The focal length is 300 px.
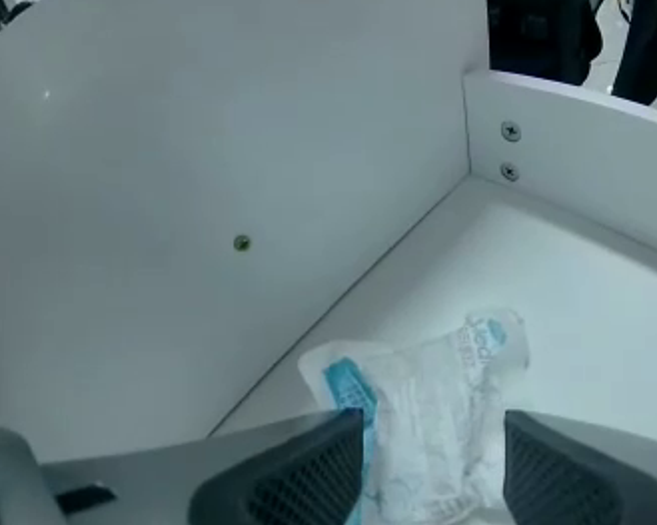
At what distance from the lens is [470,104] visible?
16.7 centimetres

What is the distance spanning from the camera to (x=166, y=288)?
12.0 centimetres

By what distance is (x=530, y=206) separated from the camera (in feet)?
0.564

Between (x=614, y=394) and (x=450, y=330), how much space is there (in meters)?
0.094

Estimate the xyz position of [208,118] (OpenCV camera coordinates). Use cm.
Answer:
(-4.3, -4.8, 10.2)

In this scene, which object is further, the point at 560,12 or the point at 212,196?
the point at 560,12

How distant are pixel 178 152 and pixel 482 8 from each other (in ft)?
0.593

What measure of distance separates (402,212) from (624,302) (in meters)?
0.146

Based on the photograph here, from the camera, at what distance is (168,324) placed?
0.415 feet

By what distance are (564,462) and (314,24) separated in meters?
0.160

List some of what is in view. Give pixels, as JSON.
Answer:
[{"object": "crumpled plastic packet", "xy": [436, 378]}]

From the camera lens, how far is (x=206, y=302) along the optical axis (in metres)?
0.133

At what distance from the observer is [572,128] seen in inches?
4.71

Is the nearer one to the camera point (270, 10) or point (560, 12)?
point (270, 10)

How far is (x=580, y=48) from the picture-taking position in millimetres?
330

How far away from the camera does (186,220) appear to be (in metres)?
0.114

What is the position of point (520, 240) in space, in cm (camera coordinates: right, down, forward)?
(12.1, -1.5, 16.6)

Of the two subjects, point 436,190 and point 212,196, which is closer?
point 212,196
